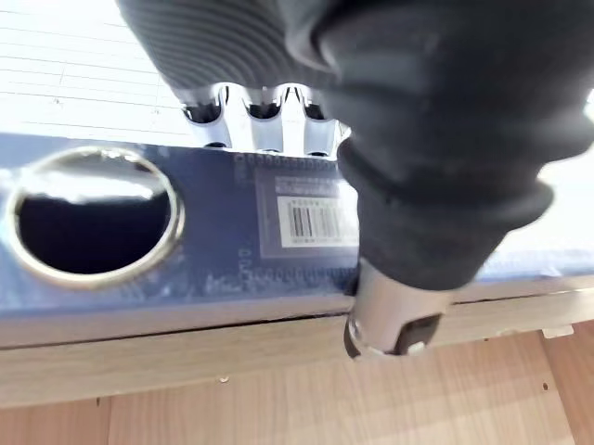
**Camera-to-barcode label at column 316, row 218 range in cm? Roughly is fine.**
11cm.

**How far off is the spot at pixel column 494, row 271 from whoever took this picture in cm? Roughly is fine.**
13cm.

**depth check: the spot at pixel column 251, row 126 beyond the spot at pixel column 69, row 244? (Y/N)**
Y.

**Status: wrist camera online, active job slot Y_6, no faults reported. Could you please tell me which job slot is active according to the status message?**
Y_6

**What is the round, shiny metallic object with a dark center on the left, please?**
A metal ring

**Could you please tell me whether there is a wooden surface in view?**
Yes, there is a light wooden surface in view.

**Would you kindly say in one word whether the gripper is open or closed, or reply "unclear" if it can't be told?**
Unclear

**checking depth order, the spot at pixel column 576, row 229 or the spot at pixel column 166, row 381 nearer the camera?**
The spot at pixel column 166, row 381.

